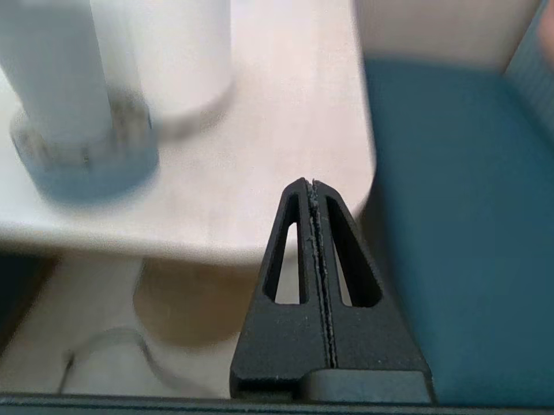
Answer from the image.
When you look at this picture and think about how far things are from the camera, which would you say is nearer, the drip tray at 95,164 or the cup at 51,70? The cup, by the look of it.
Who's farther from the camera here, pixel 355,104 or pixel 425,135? Pixel 425,135, I'd say.
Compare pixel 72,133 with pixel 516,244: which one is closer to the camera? Pixel 72,133 is nearer.
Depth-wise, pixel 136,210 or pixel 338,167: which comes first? Pixel 136,210 is in front.
